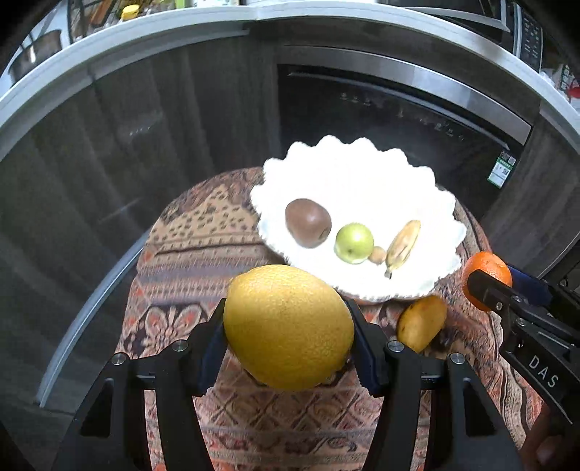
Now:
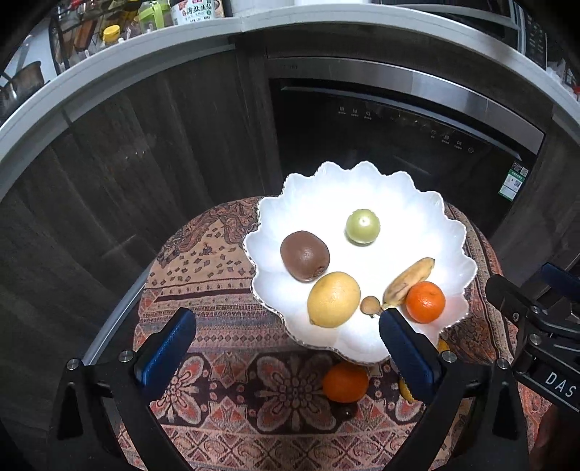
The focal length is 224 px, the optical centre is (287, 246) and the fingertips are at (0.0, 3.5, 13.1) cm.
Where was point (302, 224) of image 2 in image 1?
[305, 191]
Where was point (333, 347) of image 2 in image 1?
[339, 288]
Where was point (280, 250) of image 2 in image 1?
[284, 214]
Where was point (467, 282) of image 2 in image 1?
[457, 243]
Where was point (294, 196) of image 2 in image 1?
[298, 164]
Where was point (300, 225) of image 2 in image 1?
[303, 193]
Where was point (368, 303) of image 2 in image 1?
[375, 252]
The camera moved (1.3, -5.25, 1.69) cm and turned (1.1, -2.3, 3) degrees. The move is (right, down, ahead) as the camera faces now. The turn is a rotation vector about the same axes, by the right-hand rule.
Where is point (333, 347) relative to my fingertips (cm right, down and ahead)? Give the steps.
Same point in image 1: (339, 288)
Lens distortion: too large to triangulate
Estimated depth ≈ 18.7 cm
Right of the camera ≈ 4.2 cm
Down from the camera ≈ 9.2 cm
From the fingertips = (right, down, depth) − fingertips = (4.2, 9.2, 18.7) − (0.0, 3.5, 13.1) = (4.2, 5.7, 5.6) cm
Would closing now pinch that exact spot? no
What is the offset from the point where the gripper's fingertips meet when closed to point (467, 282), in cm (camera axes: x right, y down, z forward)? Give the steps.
Same point in image 1: (457, 243)
Lens distortion: too large to triangulate
Estimated depth ≈ 19.5 cm
Right of the camera ≈ 20.9 cm
Down from the camera ≈ 4.2 cm
From the fingertips = (right, down, depth) − fingertips = (20.9, 4.2, 19.5) − (0.0, 3.5, 13.1) = (20.9, 0.7, 6.4) cm
Would closing now pinch that exact spot? no
